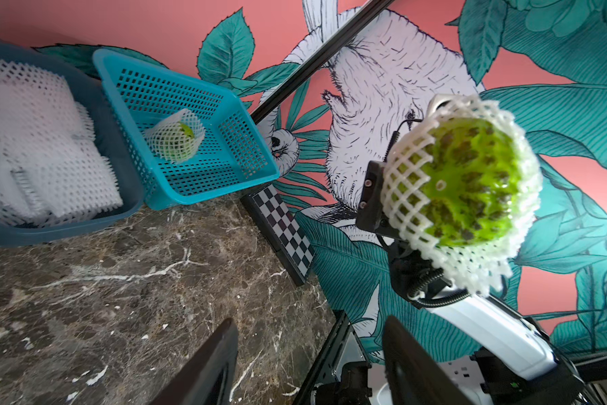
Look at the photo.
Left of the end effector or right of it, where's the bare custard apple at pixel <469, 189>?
Right.
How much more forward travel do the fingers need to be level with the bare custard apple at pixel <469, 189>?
51 millimetres.
